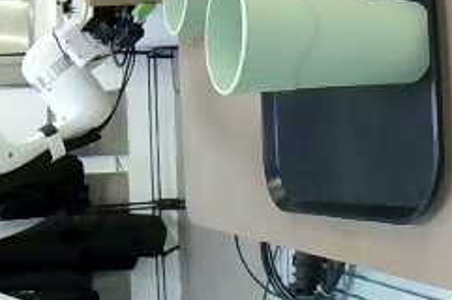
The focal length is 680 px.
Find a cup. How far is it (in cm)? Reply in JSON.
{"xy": [278, 36], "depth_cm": 43.9}
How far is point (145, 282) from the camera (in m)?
4.289
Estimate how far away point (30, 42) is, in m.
3.877
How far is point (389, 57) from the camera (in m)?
0.487
